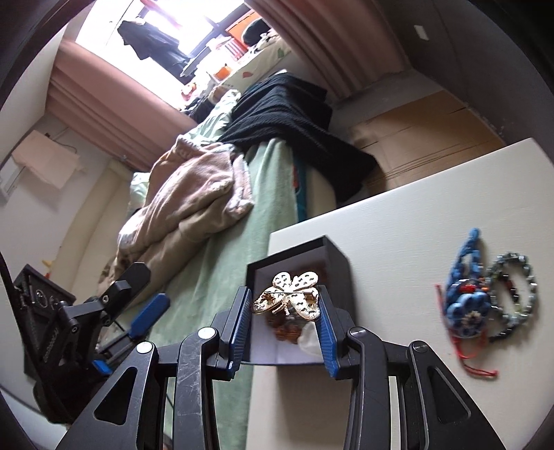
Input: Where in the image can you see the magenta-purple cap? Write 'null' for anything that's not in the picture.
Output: null
Input: I'd like to know which is nearer the camera: the green bed @ [225, 277] or the surface at [104, 195]. Write 'null' for anything that's not in the picture.
Output: Should be the green bed @ [225, 277].
Input: Which one is closer up, the surface at [223, 207] or the surface at [421, 186]?
Output: The surface at [421, 186] is closer.
Input: Locate a gold butterfly brooch with one point. Write 'null' for anything that's not in the picture.
Output: [289, 298]
Input: Give a pixel on any box, and its distance along the optical axis in cm. Write 'null' for anything that's not in the picture.
Output: [341, 273], 19 cm
Input: What is the depth value of the surface at [209, 232]? In cm, please. Roughly is fine.
Output: Estimated at 42 cm.
